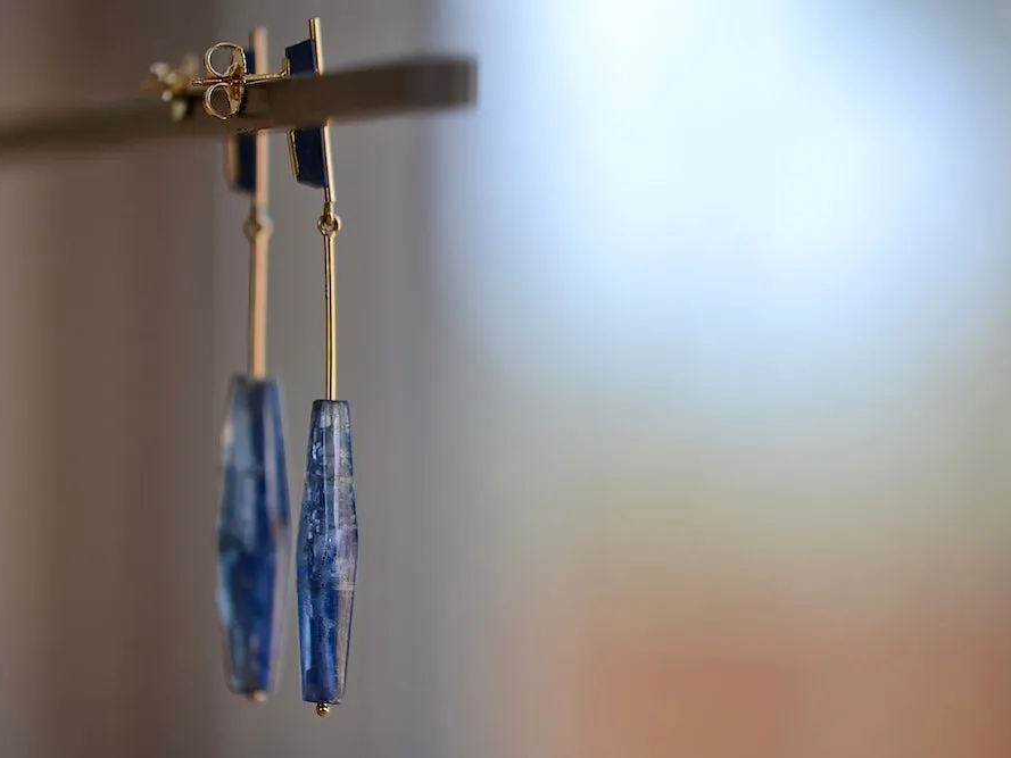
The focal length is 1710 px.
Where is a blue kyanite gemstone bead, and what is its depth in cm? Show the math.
Pixel: (254, 535)
Endpoints: (251, 697), (254, 381)
Apparent span = sqrt((254 - 251)^2 + (697 - 381)^2) = 316 px
Real span ≈ 2.9 cm
Depth = focal length * real span / apparent span = 1710 * 2.9 / 316 = 15.7 cm
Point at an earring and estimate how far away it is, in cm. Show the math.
Pixel: (325, 444)
Endpoints: (314, 18), (325, 711)
Apparent span = sqrt((325 - 314)^2 + (711 - 18)^2) = 693 px
Real span ≈ 6.8 cm
Depth = focal length * real span / apparent span = 1710 * 6.8 / 693 = 16.8 cm
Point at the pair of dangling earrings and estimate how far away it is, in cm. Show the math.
Pixel: (265, 439)
Endpoints: (259, 30), (322, 711)
Apparent span = sqrt((322 - 259)^2 + (711 - 30)^2) = 684 px
Real span ≈ 6.7 cm
Depth = focal length * real span / apparent span = 1710 * 6.7 / 684 = 16.8 cm
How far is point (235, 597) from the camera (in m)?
0.158
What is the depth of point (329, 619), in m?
0.167
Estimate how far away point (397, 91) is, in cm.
15.6
